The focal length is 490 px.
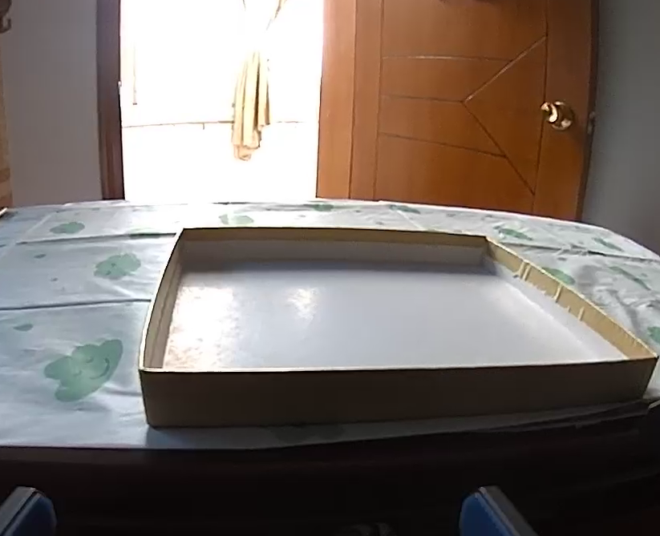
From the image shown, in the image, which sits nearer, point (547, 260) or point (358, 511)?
point (358, 511)

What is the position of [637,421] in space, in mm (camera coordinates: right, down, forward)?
(200, 86, 260)

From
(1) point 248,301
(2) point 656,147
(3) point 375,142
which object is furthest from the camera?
(3) point 375,142

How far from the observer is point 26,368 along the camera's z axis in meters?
0.25

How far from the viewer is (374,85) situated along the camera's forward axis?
153.5 cm

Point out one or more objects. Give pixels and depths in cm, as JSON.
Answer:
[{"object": "open doorway", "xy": [214, 30], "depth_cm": 288.5}, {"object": "dark wooden table", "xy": [190, 511], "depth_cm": 19.9}]

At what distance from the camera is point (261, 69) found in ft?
10.04

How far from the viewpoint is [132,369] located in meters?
0.26

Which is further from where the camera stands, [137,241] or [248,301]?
[137,241]

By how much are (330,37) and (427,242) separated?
1420 millimetres

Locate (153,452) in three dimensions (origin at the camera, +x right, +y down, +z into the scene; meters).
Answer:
(-0.078, 0.081, 0.199)

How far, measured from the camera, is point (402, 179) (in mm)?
1500

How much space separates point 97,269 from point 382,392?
31.2 centimetres

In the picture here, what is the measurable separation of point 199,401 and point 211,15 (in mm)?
3200

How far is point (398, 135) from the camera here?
4.879 feet

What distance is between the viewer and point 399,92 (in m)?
1.46

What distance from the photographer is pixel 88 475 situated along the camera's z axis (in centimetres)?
18.7

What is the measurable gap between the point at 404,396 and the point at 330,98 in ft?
5.35
